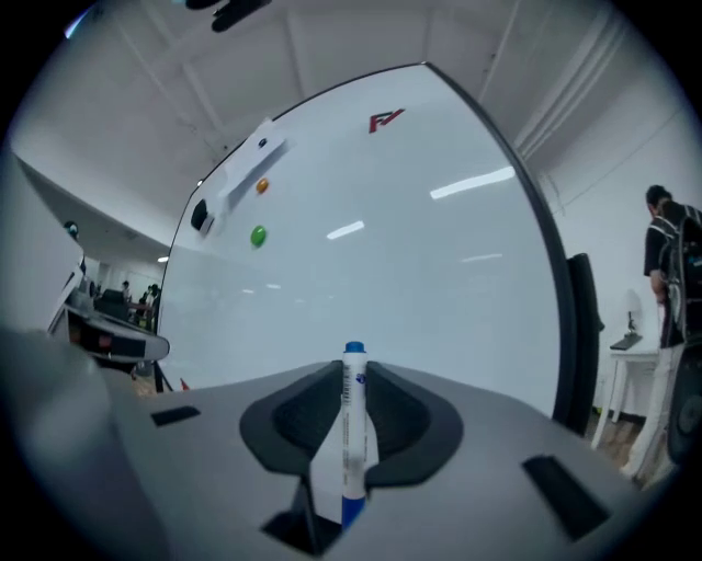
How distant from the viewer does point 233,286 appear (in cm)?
23.0

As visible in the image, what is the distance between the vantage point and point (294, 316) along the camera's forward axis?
170 mm

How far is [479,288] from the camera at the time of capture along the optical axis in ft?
0.367

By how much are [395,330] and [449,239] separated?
0.090 m

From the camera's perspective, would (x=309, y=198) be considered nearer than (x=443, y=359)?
No

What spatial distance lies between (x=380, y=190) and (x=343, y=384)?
7.30 inches

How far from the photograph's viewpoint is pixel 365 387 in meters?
0.105

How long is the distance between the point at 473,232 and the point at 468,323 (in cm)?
7.7

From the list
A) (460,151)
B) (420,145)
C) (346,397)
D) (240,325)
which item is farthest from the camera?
(240,325)

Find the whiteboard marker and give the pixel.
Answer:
(351,439)

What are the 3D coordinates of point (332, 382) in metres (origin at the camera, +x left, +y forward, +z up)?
(0.014, 0.097, -0.067)

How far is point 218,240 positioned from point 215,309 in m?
0.154

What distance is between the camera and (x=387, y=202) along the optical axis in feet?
0.522

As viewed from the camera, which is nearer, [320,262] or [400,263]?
[400,263]

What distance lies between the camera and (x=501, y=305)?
103mm

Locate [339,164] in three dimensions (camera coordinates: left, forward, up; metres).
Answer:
(0.021, 0.201, 0.159)

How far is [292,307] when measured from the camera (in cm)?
17.4

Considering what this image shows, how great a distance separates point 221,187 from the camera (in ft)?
1.278
